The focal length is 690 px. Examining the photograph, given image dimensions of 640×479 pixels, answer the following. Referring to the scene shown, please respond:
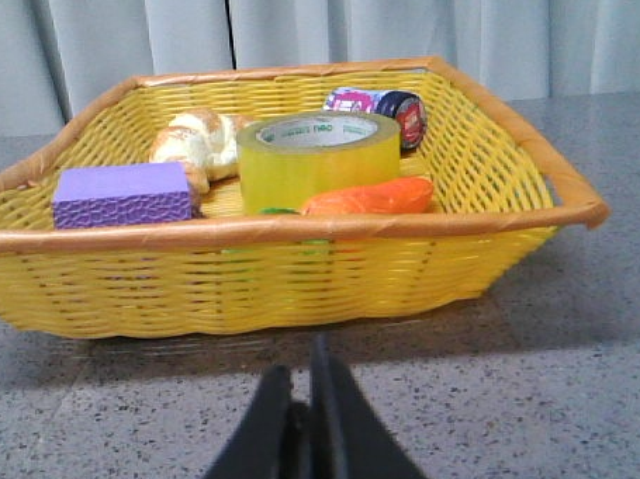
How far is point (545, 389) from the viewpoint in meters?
0.283

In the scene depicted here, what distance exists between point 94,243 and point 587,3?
25.14 inches

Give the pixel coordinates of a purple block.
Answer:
(123, 195)

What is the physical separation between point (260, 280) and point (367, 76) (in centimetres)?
37.8

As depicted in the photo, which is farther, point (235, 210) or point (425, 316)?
point (235, 210)

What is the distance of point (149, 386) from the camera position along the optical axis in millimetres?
301

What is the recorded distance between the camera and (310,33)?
740 mm

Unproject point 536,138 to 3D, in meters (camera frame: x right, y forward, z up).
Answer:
(0.110, 0.357, 0.052)

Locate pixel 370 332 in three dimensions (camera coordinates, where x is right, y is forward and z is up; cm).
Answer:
(2.4, 33.1, -4.4)

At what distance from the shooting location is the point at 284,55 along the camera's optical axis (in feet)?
2.466

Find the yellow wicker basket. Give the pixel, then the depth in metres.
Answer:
[244,273], 0.280 metres

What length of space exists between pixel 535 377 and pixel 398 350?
5.9cm

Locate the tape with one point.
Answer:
(320, 160)

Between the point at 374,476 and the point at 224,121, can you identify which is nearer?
the point at 374,476

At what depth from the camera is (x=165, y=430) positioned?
27.3 centimetres

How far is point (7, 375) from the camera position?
1.040 feet

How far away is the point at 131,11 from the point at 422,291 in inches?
22.24

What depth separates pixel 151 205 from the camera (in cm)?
30.9

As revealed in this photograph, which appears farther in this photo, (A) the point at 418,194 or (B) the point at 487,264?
(A) the point at 418,194

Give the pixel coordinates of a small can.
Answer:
(379, 106)

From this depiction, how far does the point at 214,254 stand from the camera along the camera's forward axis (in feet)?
0.890
